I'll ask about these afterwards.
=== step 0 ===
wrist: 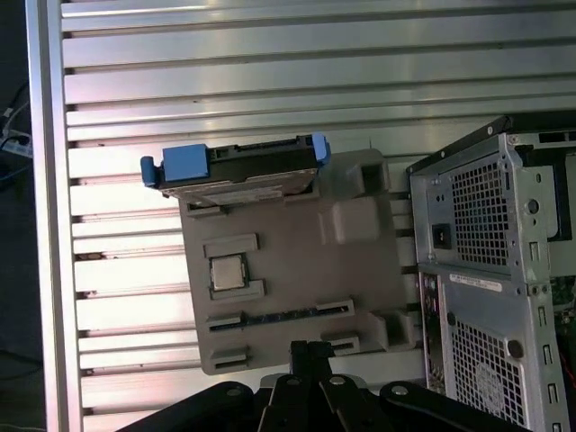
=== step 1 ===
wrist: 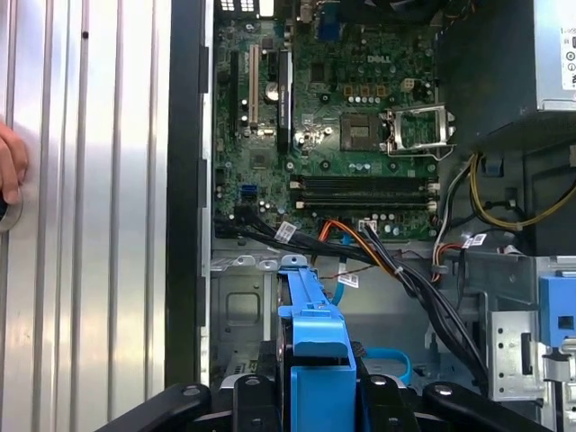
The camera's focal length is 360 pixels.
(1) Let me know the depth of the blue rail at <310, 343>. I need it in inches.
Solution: 4.6 inches
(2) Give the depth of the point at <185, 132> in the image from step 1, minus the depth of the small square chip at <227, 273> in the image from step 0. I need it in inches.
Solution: -5.1 inches
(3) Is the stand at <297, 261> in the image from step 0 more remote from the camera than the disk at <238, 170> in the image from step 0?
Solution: yes
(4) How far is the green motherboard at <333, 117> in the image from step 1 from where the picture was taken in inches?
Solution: 15.4 inches
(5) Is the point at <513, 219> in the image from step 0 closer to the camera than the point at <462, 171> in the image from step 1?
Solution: yes
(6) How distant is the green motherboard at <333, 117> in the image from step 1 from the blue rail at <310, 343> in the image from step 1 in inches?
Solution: 12.6 inches
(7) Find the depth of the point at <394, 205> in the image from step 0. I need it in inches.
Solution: 15.0 inches
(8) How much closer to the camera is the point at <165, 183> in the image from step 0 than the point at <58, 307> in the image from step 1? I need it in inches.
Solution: 6.6 inches
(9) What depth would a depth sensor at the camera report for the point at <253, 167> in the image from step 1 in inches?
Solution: 15.2 inches
